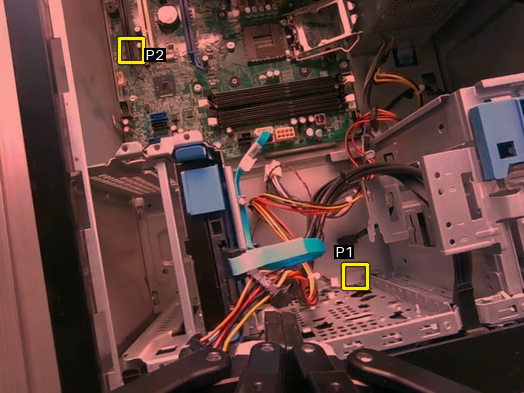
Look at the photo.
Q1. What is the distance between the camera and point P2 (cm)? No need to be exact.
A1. 32 cm

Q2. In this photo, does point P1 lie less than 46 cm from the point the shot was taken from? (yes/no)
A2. yes

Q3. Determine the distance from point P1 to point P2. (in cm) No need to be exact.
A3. 33 cm

